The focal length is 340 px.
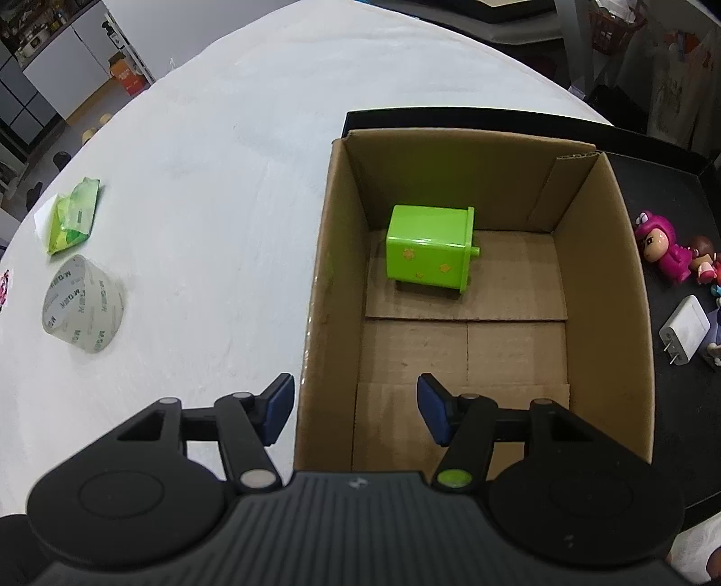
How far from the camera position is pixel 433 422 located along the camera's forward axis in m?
0.106

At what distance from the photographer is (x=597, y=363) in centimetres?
14.7

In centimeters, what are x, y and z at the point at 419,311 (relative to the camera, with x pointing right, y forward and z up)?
(4.1, 21.7, -0.7)

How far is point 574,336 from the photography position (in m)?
0.179

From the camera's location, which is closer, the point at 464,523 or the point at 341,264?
the point at 464,523

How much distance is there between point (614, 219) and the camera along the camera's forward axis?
0.425ft

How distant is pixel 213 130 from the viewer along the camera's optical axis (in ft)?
1.129

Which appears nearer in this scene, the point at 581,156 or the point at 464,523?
the point at 464,523

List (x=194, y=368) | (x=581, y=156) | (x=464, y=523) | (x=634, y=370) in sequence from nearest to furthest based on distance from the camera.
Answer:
1. (x=464, y=523)
2. (x=634, y=370)
3. (x=581, y=156)
4. (x=194, y=368)

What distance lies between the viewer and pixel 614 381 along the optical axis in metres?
0.128

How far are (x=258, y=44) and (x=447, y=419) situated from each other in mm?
593

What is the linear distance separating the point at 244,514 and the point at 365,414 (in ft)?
0.519

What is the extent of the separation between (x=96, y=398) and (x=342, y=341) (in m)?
0.266

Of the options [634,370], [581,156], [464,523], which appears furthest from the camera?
[581,156]

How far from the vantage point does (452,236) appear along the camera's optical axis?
6.99 inches

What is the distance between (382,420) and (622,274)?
160 millimetres

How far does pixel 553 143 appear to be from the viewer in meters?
0.142

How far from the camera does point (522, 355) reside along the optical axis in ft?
0.643

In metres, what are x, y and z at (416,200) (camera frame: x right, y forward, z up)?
(0.039, 0.207, 0.064)

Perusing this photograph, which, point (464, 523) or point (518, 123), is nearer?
point (464, 523)

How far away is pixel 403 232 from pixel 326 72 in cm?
29.7

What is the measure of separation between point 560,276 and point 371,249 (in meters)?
0.139

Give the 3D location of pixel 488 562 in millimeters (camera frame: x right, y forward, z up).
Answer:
(20, 37, -40)
